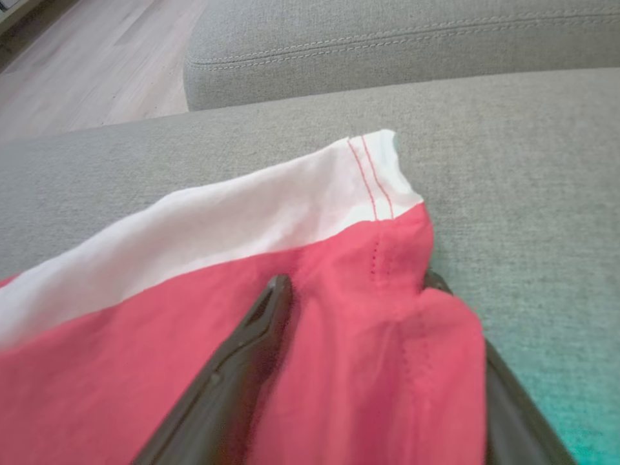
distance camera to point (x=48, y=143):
9.6 in
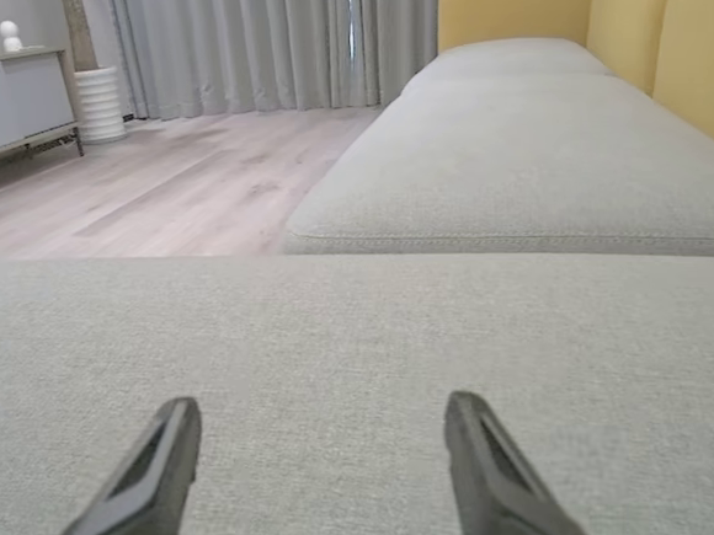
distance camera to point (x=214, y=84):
152.3 in
